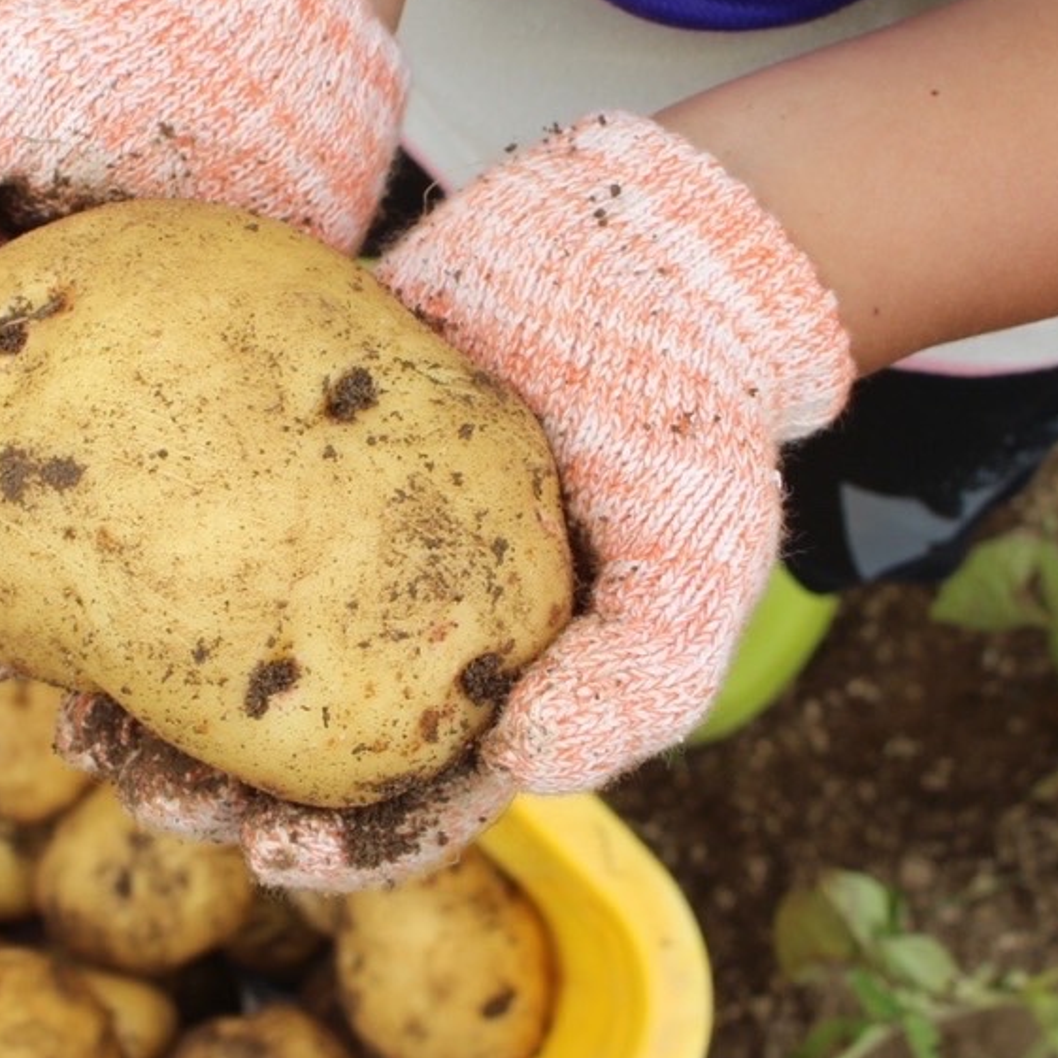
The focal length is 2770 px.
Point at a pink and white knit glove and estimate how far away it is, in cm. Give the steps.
Pixel: (636, 457)
Endpoints: (340, 889), (742, 191)
Apparent size = √((742 - 340)² + (889 - 191)²) = 805 px
True size ≈ 14.3 cm
Depth = focal length × true size / apparent size = 2770 × 14.3 / 805 = 49.2 cm
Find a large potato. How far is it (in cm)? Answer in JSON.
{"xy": [234, 498], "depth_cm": 47.3}
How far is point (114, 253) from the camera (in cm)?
48.8
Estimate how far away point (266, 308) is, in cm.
48.1
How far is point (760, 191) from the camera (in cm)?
49.7
